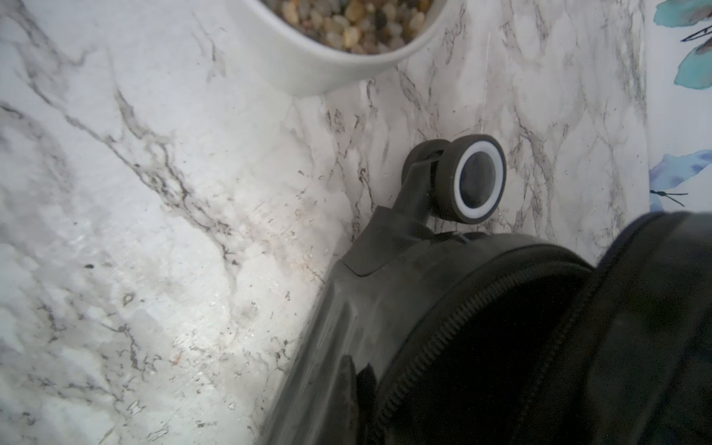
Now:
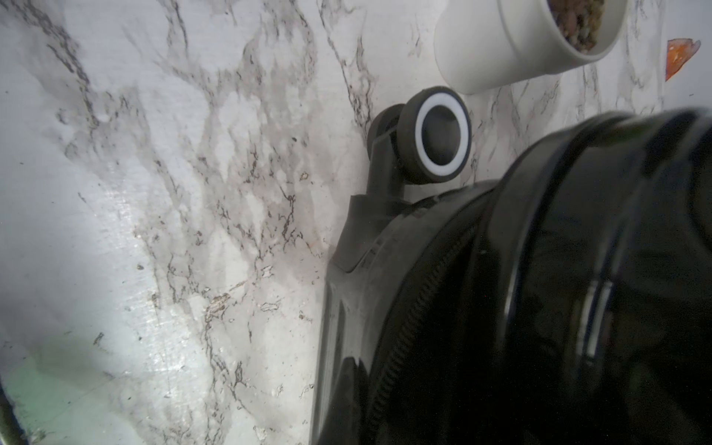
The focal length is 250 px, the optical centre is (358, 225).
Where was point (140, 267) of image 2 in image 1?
out of view
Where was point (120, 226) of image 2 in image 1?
out of view
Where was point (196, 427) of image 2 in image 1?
out of view
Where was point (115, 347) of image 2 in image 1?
out of view
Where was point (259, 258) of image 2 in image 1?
[119, 401]
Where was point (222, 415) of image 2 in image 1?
out of view
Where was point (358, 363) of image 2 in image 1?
on the gripper
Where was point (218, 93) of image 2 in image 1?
out of view
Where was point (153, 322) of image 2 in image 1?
out of view
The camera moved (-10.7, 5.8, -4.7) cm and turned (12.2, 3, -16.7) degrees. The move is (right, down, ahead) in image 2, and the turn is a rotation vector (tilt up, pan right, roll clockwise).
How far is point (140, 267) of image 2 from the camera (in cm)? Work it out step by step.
Match in image 1: out of view, so can't triangulate
Depth: about 14.1 cm
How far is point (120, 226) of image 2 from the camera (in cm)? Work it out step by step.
Match in image 1: out of view, so can't triangulate
Depth: about 13.6 cm
